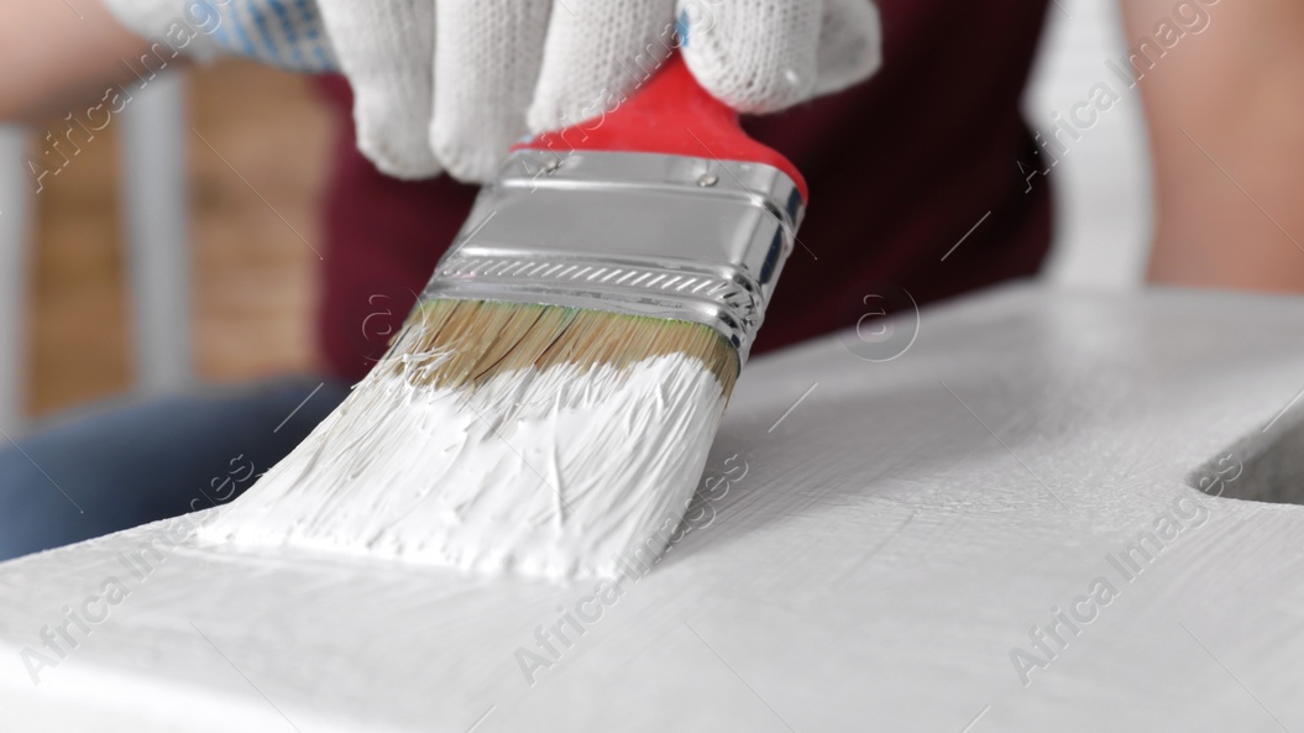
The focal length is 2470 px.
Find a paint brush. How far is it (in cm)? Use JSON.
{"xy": [567, 333], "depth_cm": 48.4}
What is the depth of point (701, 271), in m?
0.48
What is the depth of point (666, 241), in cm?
48.5
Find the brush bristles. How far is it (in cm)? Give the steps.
Location: (502, 445)
Edge pixels: (202, 528), (732, 389)
Size in the image = sqrt((732 - 202)**2 + (528 - 389)**2) = 548 px
Actual size ~ 10.3 cm
Distance from the camera = focal length * actual size / size in the image = 2470 * 10.3 / 548 = 46.4 cm
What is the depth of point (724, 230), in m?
0.48
